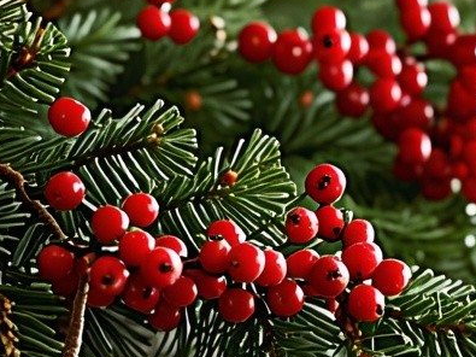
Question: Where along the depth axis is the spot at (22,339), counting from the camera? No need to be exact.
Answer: Approx. 83 centimeters.

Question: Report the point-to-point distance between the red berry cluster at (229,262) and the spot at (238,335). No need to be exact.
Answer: Approx. 6 centimeters.

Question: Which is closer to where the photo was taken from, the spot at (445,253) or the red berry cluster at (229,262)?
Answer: The red berry cluster at (229,262).

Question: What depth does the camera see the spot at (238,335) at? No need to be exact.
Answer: Approx. 87 centimeters.

